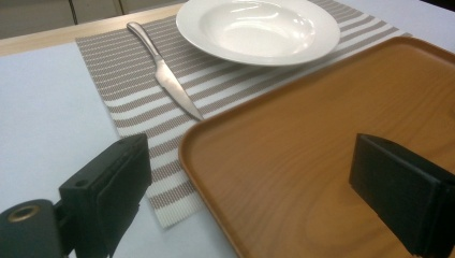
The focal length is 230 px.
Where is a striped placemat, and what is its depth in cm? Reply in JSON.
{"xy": [221, 83], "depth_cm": 26.9}
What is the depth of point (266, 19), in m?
0.35
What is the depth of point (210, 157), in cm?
19.7
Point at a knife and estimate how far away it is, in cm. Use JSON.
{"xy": [164, 76], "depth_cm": 26.6}
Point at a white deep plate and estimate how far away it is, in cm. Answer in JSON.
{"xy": [261, 32], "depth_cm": 33.8}
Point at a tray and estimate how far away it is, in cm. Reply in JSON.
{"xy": [266, 154], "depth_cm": 20.2}
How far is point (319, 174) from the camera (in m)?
0.19
